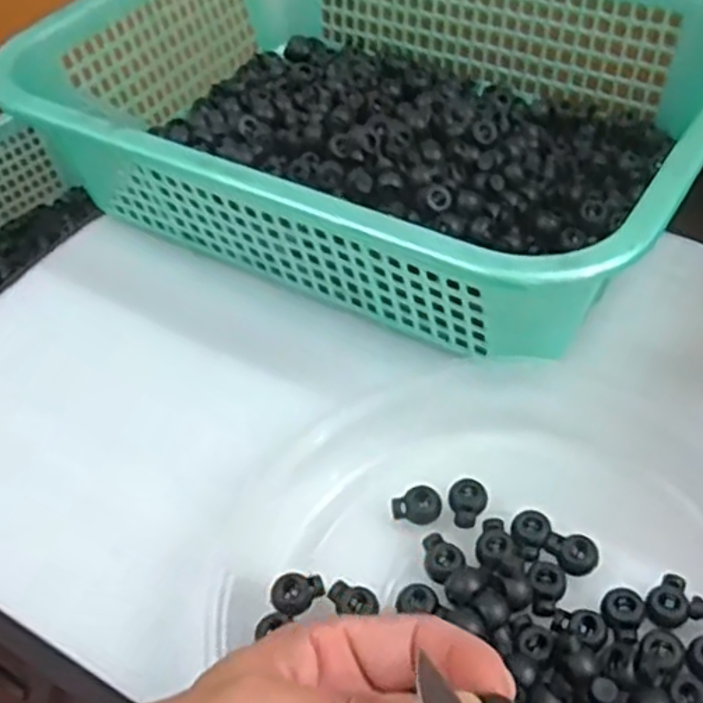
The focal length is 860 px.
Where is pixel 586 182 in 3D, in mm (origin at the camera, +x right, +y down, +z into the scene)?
(138, -99, 503)

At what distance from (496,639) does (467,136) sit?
307 mm

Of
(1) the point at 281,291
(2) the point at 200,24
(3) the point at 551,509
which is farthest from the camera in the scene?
(2) the point at 200,24

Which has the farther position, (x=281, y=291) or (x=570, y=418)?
(x=281, y=291)

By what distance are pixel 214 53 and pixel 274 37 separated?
65 millimetres

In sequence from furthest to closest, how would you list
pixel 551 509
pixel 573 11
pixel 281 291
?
pixel 573 11
pixel 281 291
pixel 551 509

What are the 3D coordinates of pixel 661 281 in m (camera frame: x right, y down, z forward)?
(0.178, -0.040, 0.488)

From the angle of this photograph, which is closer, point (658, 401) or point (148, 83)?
point (658, 401)

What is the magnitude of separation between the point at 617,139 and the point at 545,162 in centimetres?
6.9

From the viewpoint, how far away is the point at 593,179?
50.4 centimetres

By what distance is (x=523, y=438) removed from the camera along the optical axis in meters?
0.430

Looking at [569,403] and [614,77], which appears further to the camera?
[614,77]

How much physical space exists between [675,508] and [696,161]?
0.163 m

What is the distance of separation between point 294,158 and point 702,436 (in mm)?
294

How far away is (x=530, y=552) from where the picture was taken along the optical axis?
36.6cm

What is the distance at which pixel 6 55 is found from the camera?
0.510 meters

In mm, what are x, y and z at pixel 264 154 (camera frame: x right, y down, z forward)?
(-54, -123, 549)

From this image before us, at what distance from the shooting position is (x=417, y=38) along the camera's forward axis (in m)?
0.637

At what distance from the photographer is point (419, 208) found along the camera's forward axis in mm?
481

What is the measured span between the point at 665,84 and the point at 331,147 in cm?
22.2

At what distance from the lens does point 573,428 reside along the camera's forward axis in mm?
433

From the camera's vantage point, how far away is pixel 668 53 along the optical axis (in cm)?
54.4

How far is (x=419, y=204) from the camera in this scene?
482mm
